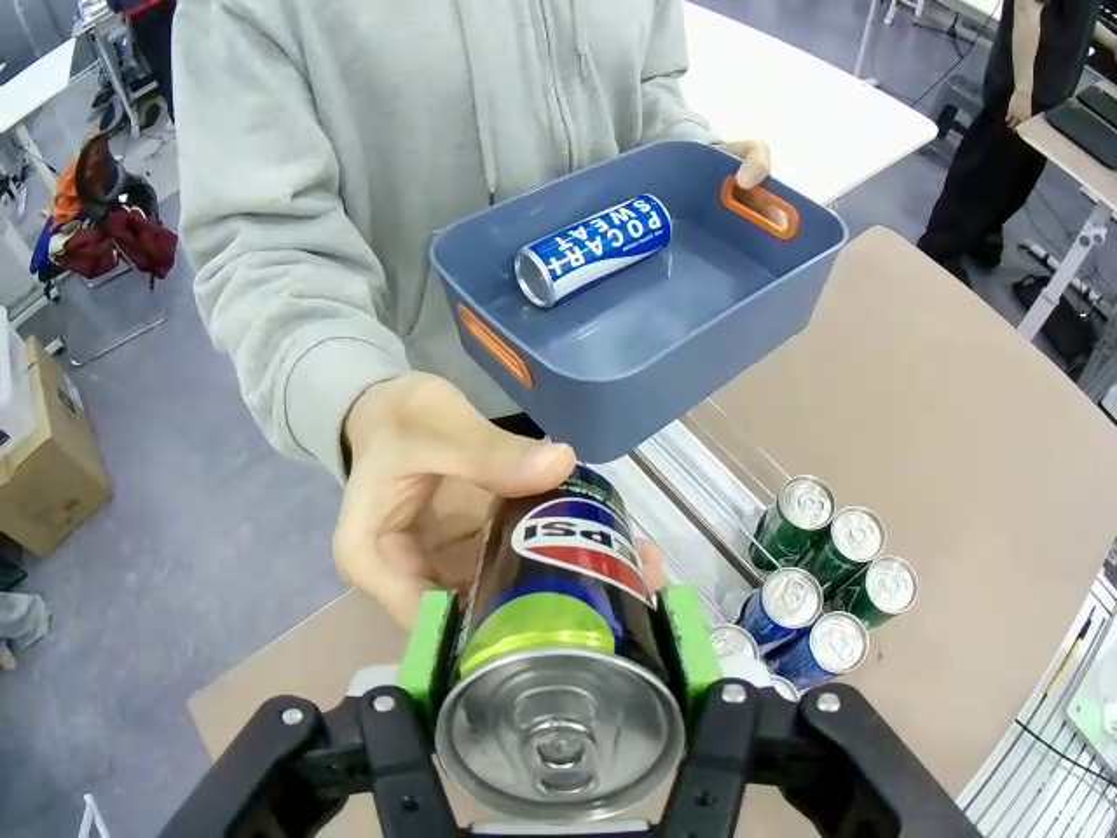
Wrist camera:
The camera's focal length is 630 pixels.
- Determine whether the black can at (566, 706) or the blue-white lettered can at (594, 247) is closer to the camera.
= black can
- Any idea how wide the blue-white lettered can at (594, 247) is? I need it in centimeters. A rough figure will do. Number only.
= 5
